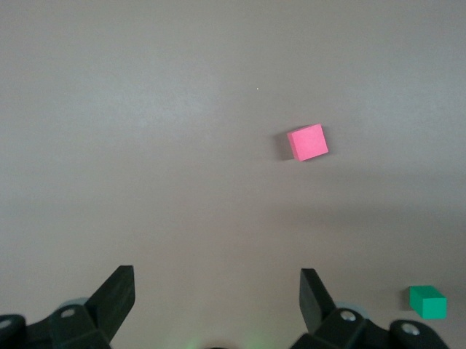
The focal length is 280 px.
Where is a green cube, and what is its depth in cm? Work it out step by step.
Location: (427, 301)
Endpoints: (426, 285), (428, 319)
Span in the image = sqrt((428 - 426)^2 + (319 - 285)^2) = 34 px
Physical span ≈ 7.2 cm
Distance = focal length * physical span / span in the image = 280 * 7.2 / 34 = 59.3 cm
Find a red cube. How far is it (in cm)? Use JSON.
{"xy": [307, 142], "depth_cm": 55.5}
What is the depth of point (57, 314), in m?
0.103
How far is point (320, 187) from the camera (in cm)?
62.5
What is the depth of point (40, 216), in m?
0.664
